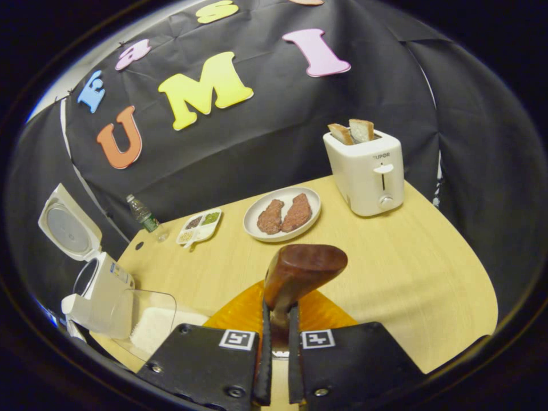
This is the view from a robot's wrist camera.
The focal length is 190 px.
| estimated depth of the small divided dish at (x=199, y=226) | 57 cm |
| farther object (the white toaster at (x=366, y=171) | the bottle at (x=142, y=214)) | The bottle |
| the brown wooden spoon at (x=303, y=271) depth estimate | 7 cm |
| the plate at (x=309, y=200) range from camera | 48 cm |
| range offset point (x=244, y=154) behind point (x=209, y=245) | 19 cm |
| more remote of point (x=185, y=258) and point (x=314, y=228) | Point (x=185, y=258) |
